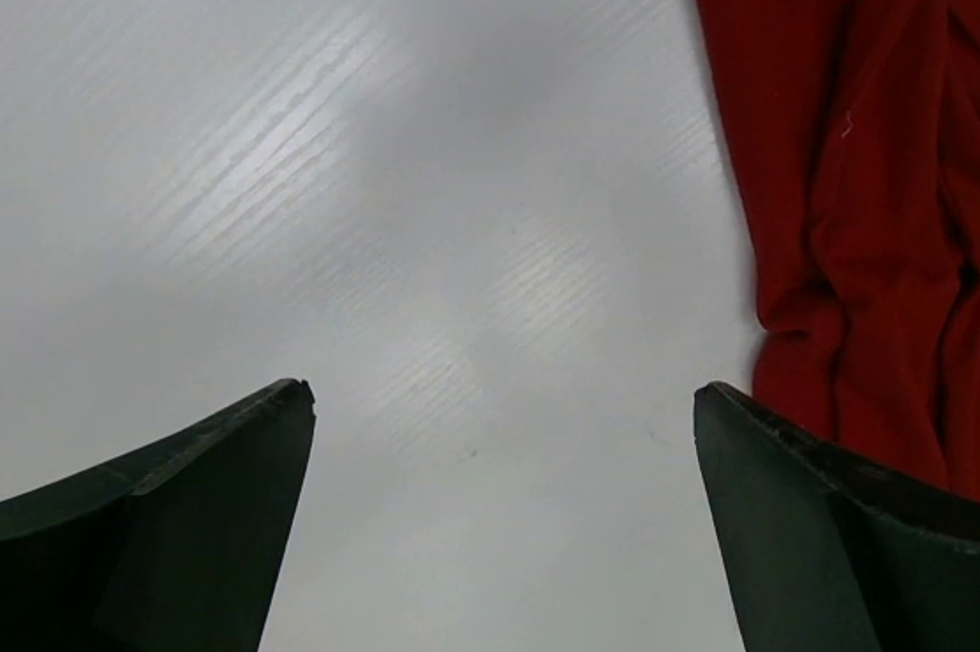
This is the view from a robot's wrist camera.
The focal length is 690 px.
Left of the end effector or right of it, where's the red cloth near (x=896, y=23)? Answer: To center on the red cloth near (x=896, y=23), the arm must translate right.
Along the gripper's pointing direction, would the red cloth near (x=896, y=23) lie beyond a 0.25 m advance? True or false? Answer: False
